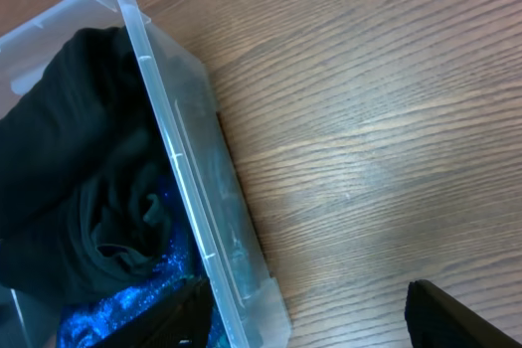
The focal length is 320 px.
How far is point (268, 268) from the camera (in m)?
0.376
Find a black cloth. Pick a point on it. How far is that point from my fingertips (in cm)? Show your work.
Where the fingertips would meet: pixel (307, 296), depth ≈ 9.5 cm
Black cloth: pixel (83, 223), depth ≈ 24.8 cm
Forward = object depth - fingertip depth = 24.8 - 9.5 = 15.3 cm
Right of the fingertips ≈ -17.4 cm
Down from the fingertips ≈ 0.0 cm
Total distance = sqrt(forward^2 + right^2 + down^2) = sqrt(15.3^2 + (-17.4)^2 + 0.0^2) = 23.2 cm
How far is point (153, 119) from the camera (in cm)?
28.2
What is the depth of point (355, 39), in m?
0.341
